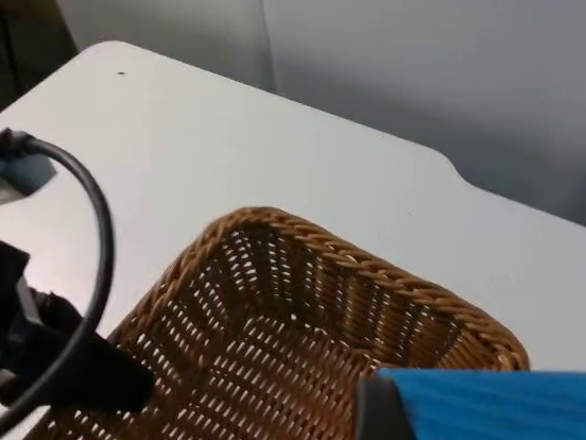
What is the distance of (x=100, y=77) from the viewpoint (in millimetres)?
762

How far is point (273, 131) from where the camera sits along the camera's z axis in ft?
2.232

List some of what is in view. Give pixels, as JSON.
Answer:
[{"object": "blue cube", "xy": [510, 428]}]

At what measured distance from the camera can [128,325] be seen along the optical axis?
0.425m

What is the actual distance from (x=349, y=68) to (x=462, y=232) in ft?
0.924

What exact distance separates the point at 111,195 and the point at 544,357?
0.417 metres

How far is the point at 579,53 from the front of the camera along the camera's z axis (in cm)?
60.1

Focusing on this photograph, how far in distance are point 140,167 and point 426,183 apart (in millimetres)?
285

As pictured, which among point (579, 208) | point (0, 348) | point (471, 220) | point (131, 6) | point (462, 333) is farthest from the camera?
point (131, 6)

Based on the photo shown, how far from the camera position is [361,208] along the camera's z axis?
23.72 inches

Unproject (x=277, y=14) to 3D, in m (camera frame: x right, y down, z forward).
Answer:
(-0.018, -0.241, 0.775)

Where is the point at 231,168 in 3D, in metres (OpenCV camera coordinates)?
(-0.061, -0.052, 0.651)

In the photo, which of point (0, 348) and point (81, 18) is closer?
point (0, 348)

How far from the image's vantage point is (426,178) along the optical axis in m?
0.621

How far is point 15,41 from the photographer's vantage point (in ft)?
6.928

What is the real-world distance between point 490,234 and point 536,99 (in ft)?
0.558

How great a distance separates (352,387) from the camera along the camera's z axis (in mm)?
479

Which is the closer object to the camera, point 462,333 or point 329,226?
point 462,333
